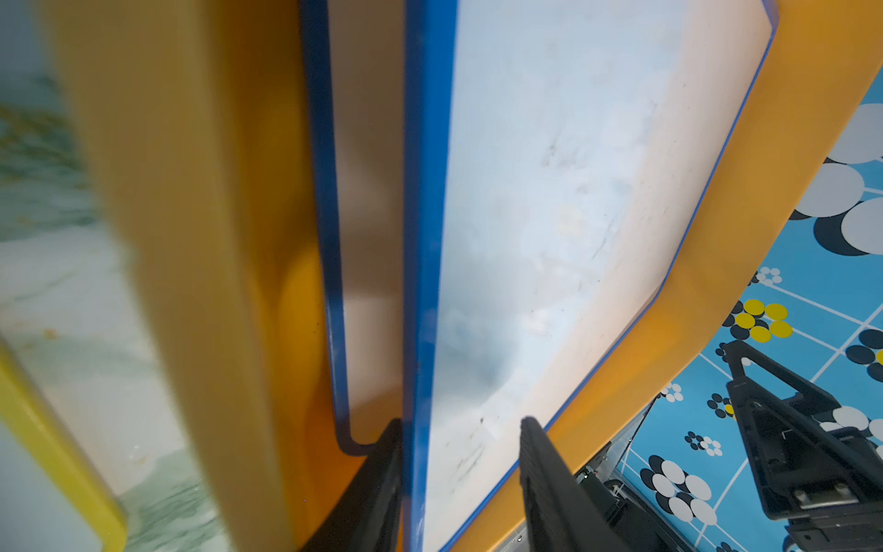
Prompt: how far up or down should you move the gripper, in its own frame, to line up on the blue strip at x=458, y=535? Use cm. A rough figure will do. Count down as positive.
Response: 8

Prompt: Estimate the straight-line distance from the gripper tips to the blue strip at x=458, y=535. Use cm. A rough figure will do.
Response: 8

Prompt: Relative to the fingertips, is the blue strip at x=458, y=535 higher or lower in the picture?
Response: lower

